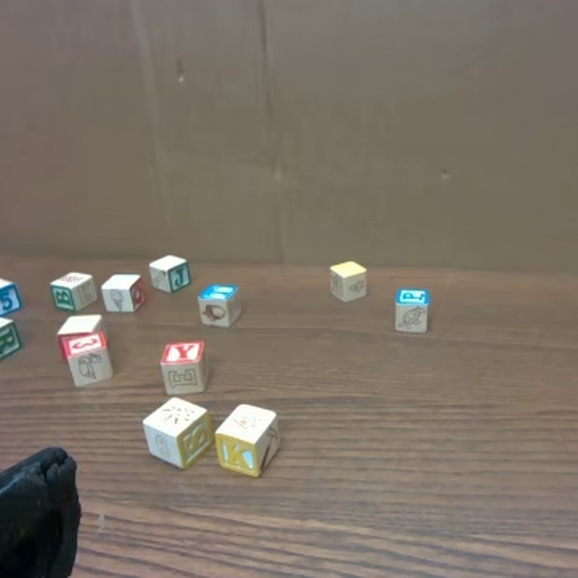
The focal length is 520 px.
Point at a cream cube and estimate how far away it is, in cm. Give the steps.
Location: (179, 426)
Edges: (155, 454), (201, 408)
Size in the image = sqrt((201 - 155)**2 + (454 - 408)**2) = 65 px
True size ~ 4.3 cm
Depth = focal length * true size / size in the image = 520 * 4.3 / 65 = 34.4 cm
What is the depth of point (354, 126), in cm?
56.9
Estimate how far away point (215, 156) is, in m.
0.61
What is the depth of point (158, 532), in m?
0.30
